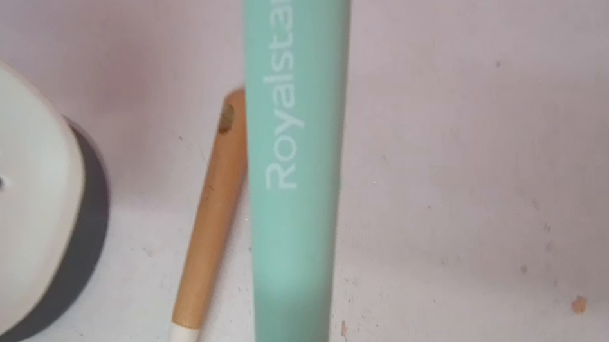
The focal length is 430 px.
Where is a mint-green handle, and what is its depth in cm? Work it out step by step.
Location: (296, 8)
Edge pixels: (247, 95), (345, 95)
Size in the image = 345 - 247 = 98 px
Actual size ≈ 1.6 cm
Depth = focal length · actual size / size in the image = 430 · 1.6 / 98 = 7.0 cm
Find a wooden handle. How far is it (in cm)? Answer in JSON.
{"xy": [227, 162], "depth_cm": 24.2}
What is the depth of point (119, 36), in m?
0.31
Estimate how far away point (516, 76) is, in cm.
24.5
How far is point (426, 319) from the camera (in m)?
0.22
